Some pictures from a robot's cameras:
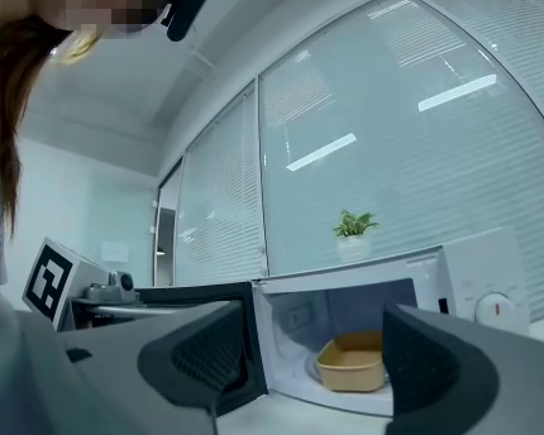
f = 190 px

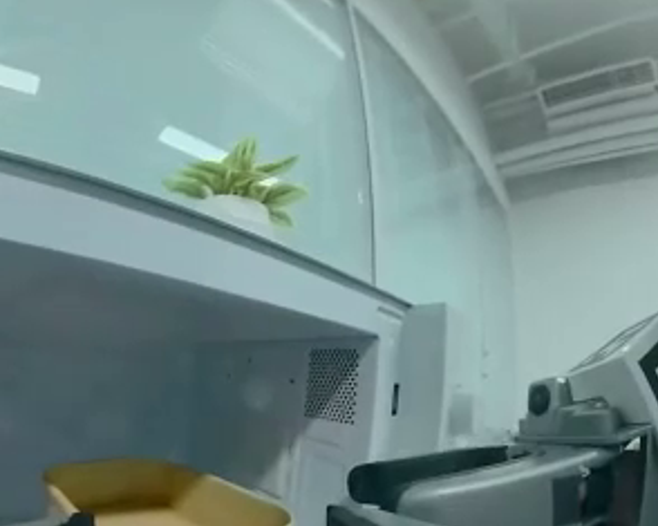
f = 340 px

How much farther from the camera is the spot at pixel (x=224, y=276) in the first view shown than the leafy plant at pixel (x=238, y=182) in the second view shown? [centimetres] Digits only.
78.6
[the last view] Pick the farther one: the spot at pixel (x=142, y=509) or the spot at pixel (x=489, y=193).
spot at pixel (x=489, y=193)
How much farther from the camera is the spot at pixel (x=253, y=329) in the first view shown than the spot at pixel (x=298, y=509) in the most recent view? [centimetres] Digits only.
11.8
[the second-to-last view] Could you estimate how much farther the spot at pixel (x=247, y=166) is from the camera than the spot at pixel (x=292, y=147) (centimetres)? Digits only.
21.1
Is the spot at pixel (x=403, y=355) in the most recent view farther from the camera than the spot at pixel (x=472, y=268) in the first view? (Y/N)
Y.
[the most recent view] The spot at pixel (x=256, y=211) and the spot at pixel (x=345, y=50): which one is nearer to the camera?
spot at pixel (x=256, y=211)
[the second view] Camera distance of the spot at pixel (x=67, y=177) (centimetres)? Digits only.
9.9
